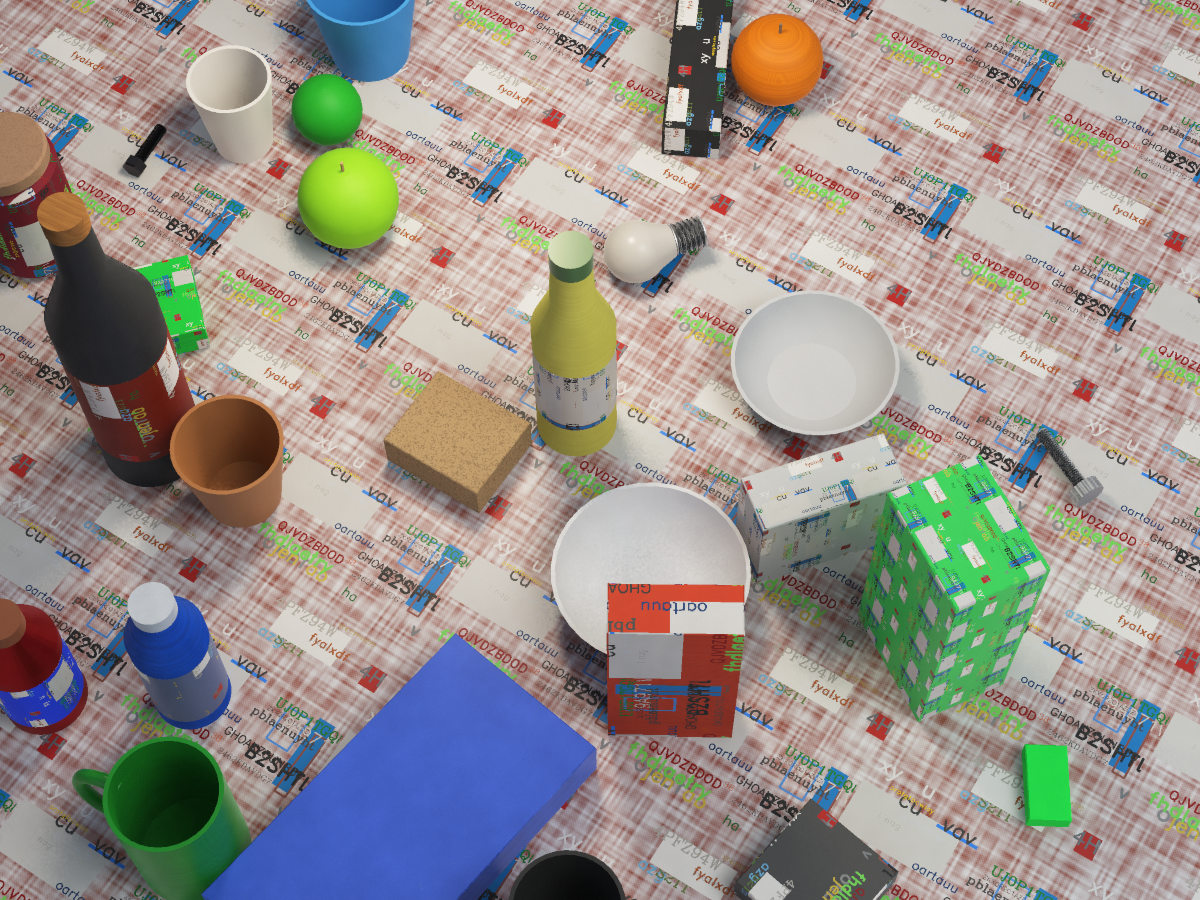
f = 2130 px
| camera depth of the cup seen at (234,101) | 5.6 feet |
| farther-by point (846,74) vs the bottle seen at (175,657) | 1.2 feet |
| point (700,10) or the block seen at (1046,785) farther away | point (700,10) |
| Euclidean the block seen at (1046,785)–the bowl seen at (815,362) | 1.2 feet |
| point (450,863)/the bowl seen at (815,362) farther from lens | the bowl seen at (815,362) |
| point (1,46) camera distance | 5.8 feet |
